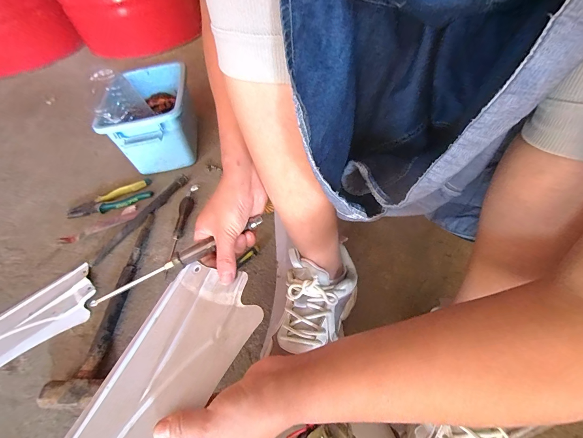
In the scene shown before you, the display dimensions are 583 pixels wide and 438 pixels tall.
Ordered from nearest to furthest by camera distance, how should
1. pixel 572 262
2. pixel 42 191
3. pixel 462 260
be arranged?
pixel 572 262, pixel 462 260, pixel 42 191

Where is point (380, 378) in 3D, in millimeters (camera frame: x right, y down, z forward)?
(60, 108, 194)

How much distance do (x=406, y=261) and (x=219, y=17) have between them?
477mm

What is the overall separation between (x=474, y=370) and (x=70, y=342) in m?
0.60

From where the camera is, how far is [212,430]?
0.22 meters

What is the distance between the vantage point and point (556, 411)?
6.00 inches

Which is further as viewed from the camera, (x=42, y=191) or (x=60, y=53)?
(x=60, y=53)

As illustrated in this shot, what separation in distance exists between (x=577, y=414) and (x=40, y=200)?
3.102 ft

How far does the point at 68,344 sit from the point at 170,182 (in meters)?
0.38

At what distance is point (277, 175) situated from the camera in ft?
0.96

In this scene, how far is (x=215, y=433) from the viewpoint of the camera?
220mm

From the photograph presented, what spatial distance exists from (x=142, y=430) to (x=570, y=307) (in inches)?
13.02

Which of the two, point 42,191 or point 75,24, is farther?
point 75,24

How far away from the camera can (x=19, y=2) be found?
102.4cm

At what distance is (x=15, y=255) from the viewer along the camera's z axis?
0.61 meters

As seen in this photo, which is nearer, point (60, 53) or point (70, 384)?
point (70, 384)

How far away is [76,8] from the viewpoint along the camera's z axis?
3.511 ft

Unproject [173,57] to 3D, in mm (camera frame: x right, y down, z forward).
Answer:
(-442, -602, 1075)

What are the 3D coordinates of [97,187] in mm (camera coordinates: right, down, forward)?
(-483, -77, 717)

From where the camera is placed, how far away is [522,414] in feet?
0.52

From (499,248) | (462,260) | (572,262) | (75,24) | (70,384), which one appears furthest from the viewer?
(75,24)

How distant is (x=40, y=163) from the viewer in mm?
790

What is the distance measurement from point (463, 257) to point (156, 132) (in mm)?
665
